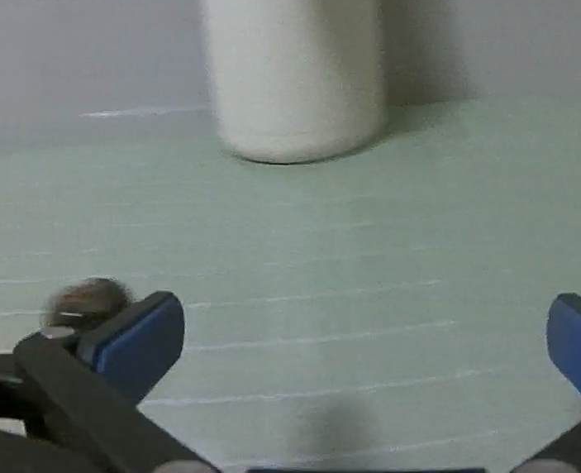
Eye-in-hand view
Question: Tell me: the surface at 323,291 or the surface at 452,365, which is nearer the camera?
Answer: The surface at 452,365.

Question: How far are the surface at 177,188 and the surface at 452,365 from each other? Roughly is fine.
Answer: About 255 millimeters.

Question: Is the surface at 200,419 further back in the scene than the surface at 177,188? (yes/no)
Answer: No.

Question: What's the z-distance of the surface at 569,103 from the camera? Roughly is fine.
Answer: About 504 millimeters.

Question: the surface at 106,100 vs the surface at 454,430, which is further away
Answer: The surface at 106,100.

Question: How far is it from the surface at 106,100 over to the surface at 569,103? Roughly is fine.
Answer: About 434 millimeters.

